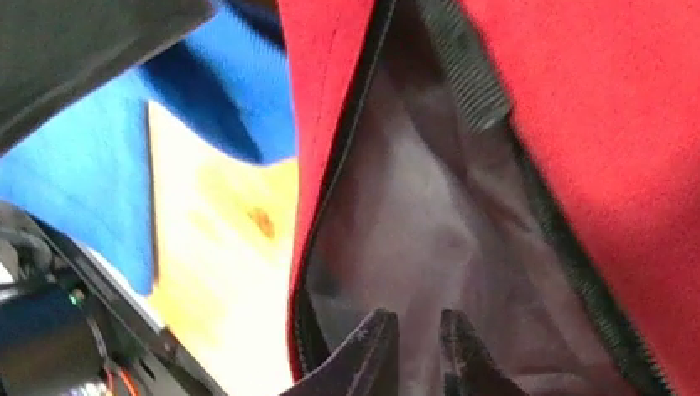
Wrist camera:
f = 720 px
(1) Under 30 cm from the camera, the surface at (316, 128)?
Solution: Yes.
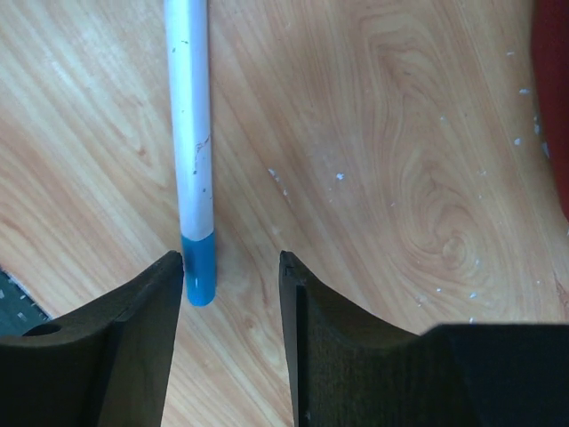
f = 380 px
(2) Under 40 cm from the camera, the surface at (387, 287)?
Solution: Yes.
